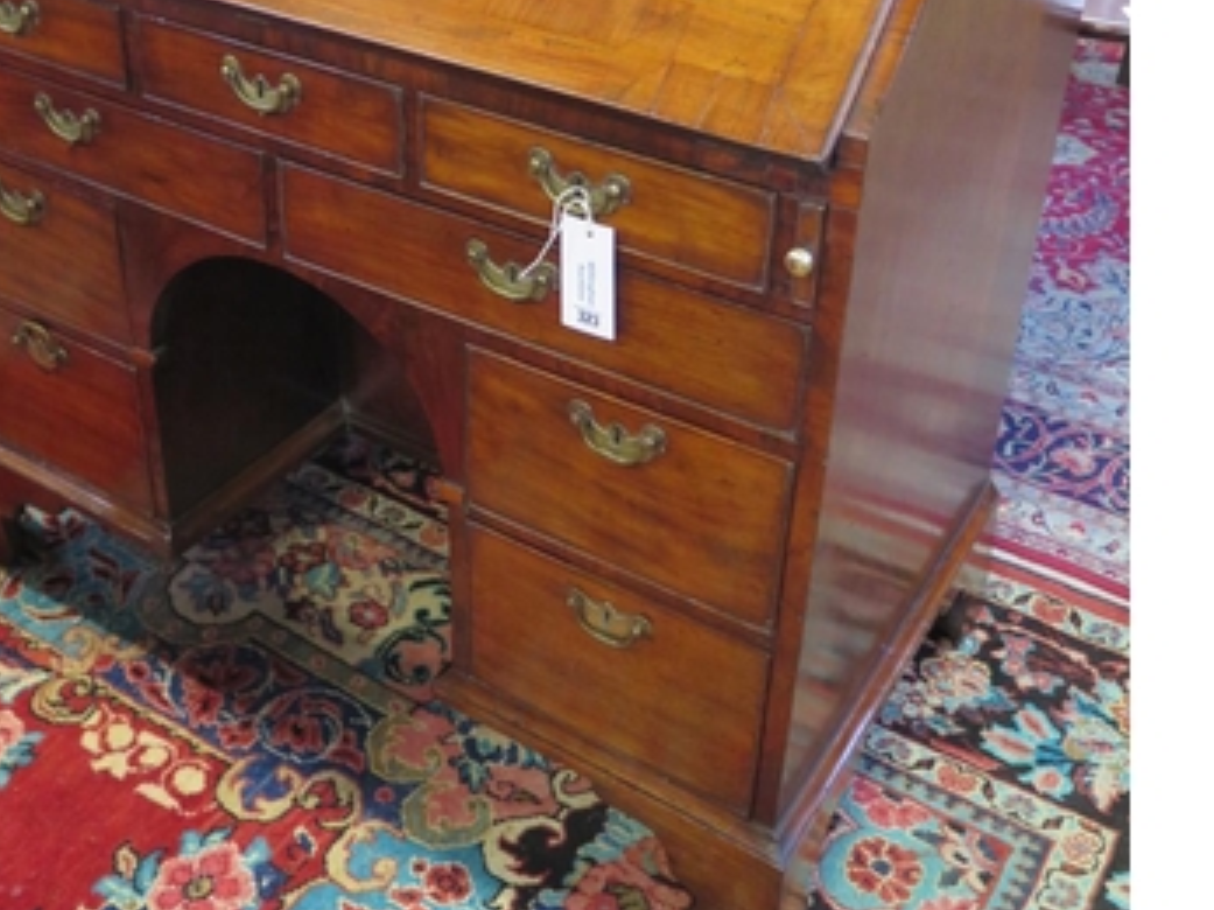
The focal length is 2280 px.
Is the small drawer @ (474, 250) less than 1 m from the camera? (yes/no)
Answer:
no
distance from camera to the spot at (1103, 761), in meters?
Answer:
approx. 2.195 m
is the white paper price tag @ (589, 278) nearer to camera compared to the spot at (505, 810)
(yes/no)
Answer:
yes
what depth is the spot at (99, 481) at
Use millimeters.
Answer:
approx. 2299 mm
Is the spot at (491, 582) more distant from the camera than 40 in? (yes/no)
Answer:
yes
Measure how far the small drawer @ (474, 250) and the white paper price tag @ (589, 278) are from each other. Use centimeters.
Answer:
approx. 11.3 cm
